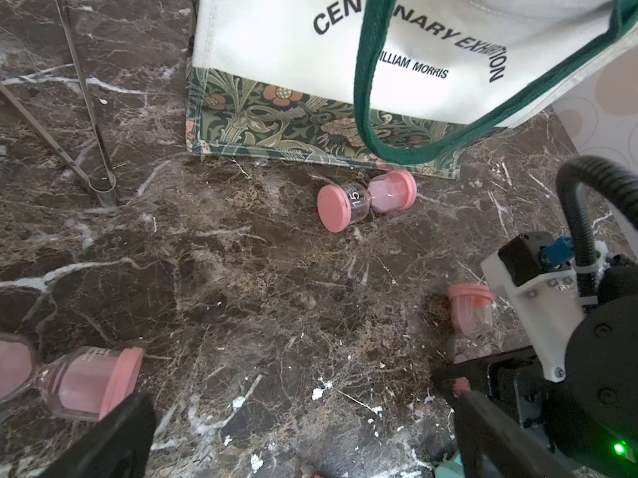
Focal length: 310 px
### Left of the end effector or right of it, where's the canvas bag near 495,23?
Right.

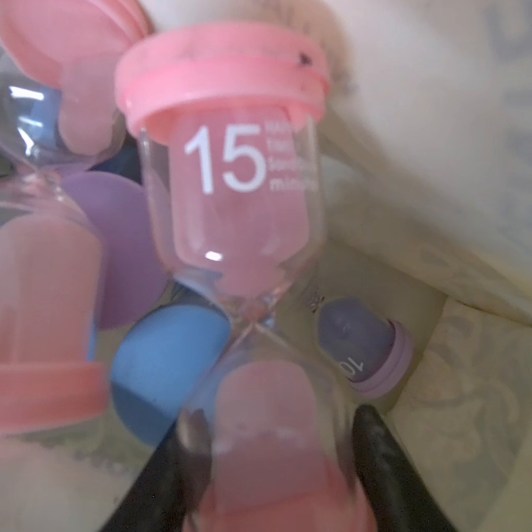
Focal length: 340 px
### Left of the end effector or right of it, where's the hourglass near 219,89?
Left.

